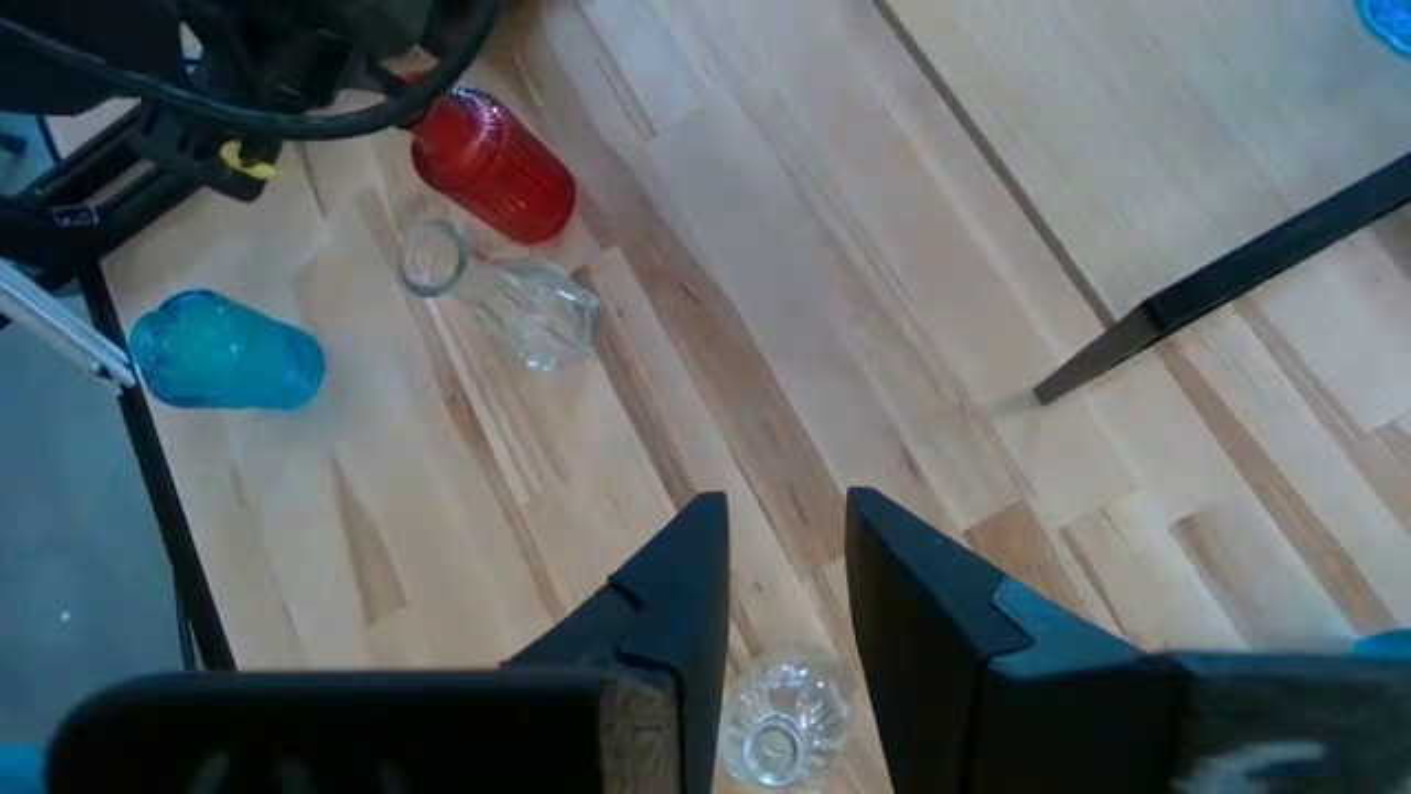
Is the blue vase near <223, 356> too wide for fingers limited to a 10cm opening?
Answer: no
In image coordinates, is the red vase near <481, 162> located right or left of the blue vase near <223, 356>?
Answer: right
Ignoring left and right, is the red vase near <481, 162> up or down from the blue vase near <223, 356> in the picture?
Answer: up
